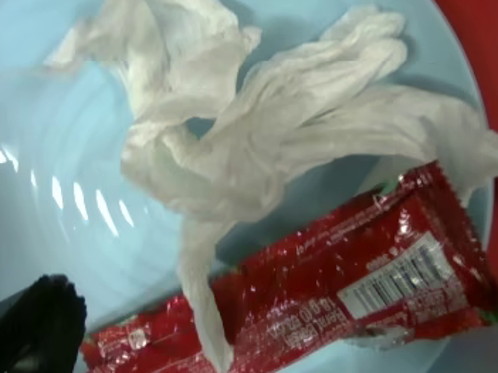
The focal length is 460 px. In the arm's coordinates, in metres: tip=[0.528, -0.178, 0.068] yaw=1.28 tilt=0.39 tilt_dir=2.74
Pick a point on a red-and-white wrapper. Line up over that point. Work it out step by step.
Red-and-white wrapper: pixel (379, 271)
Going straight down, the gripper lands at: (292, 240)
Offset right in the image ≈ 0.024 m
Offset up in the image ≈ -0.007 m
Image right, in the arm's axes = (cos(yaw), sin(yaw)) = (cos(1.28), sin(1.28)) = (0.287, 0.958)
Image up, in the arm's axes = (-sin(yaw), cos(yaw)) = (-0.958, 0.287)
Move = offset right · image right + offset up · image up = 0.024 · (0.287, 0.958) + (-0.007) · (-0.958, 0.287) = (0.014, 0.021) m
New position = tip + move = (0.528, -0.178) + (0.014, 0.021) = (0.542, -0.157) m
Length of the move = √(0.014² + 0.021²) = 0.025 m
Lined up before the move (within 0.02 m)? 0.025 ≥ 0.02, so no
